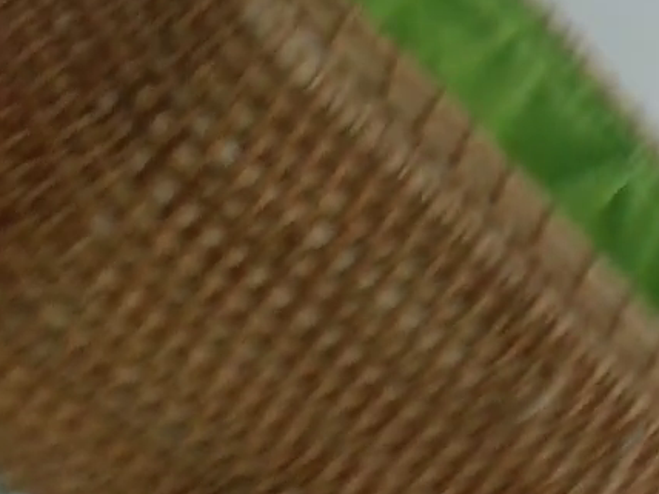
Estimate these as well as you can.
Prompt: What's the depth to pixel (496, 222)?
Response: 299mm.

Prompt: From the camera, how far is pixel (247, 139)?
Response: 283mm.

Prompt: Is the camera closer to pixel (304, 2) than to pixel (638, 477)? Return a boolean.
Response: True

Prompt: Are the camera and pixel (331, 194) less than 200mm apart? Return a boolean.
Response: False

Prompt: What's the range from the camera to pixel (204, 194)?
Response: 290mm.

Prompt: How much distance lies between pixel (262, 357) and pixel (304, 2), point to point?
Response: 83mm.

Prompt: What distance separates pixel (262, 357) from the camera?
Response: 315mm.

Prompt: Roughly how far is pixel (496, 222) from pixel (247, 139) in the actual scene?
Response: 57mm.

